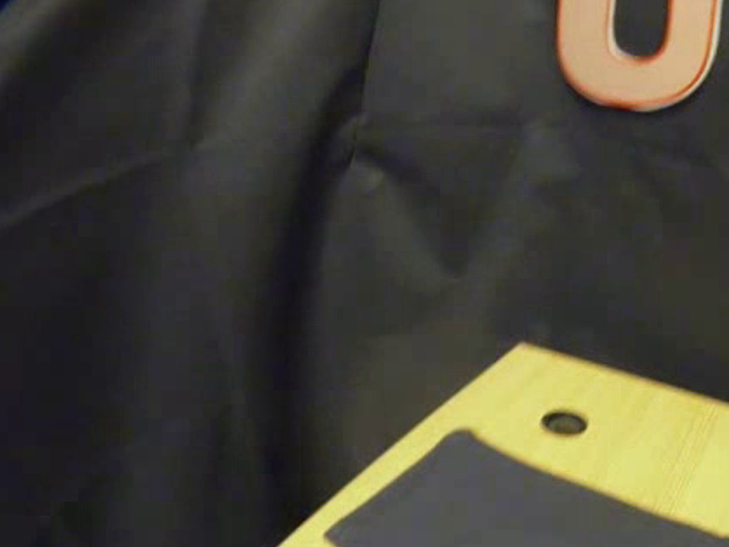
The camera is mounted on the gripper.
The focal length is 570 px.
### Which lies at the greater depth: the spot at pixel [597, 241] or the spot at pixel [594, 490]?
the spot at pixel [597, 241]

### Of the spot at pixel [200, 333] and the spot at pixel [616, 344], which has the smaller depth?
the spot at pixel [616, 344]

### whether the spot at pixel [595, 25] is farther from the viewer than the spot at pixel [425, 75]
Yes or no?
no

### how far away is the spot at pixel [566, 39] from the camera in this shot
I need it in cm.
66.9 cm

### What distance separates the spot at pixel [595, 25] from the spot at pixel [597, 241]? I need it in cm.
34.3 cm

